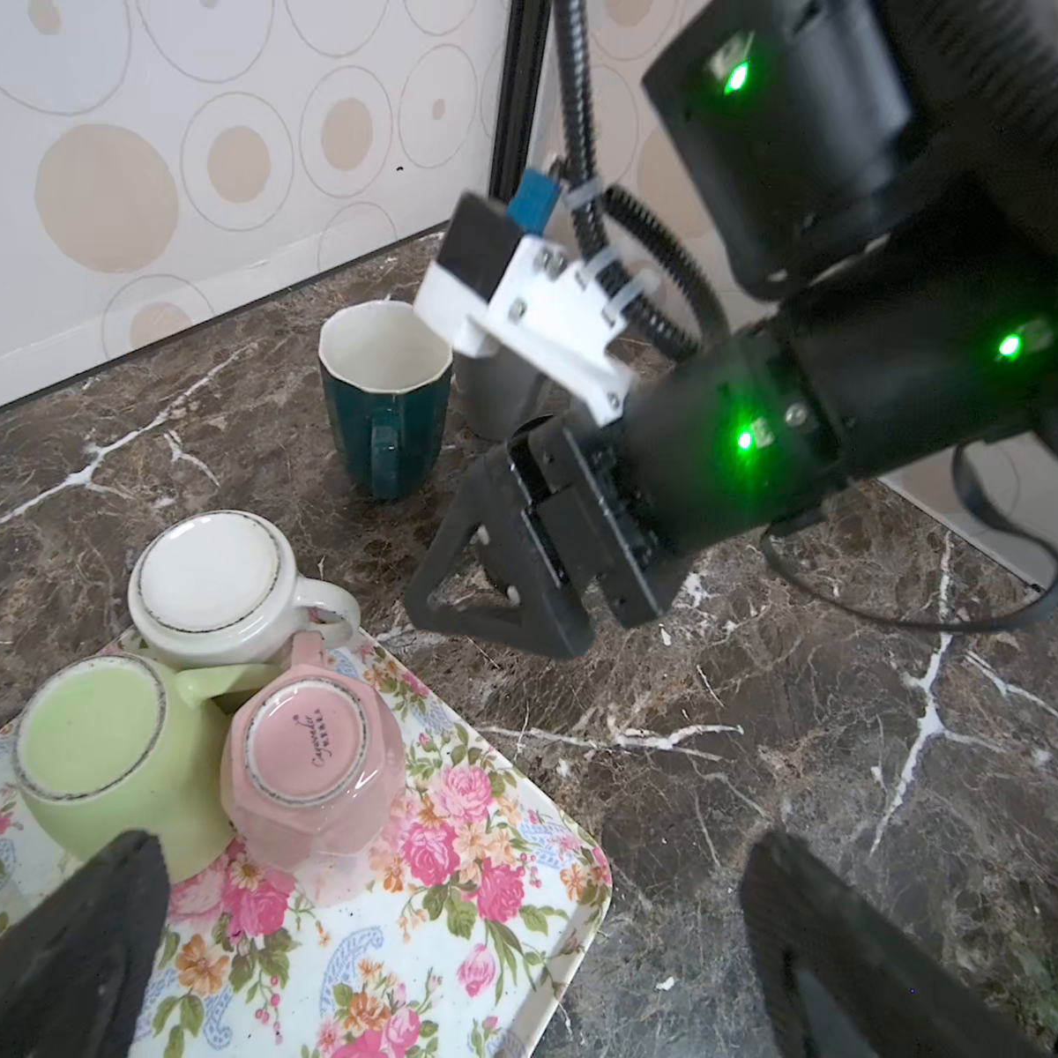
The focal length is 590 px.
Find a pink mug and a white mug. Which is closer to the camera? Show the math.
Pink mug: pixel (316, 765), depth ≈ 22.8 cm
White mug: pixel (223, 600), depth ≈ 29.4 cm
Depths: 22.8 < 29.4
Closer: pink mug
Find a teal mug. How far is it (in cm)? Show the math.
Location: (382, 350)
Edges: (328, 407), (449, 391)
Apparent size = sqrt((449 - 328)^2 + (407 - 391)^2) = 122 px
Physical size ≈ 7.6 cm
Depth = focal length * physical size / apparent size = 590 * 7.6 / 122 = 36.8 cm
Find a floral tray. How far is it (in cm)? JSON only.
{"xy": [428, 967], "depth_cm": 28.6}
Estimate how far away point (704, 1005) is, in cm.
28.8
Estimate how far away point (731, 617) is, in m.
0.41
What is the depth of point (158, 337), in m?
0.55
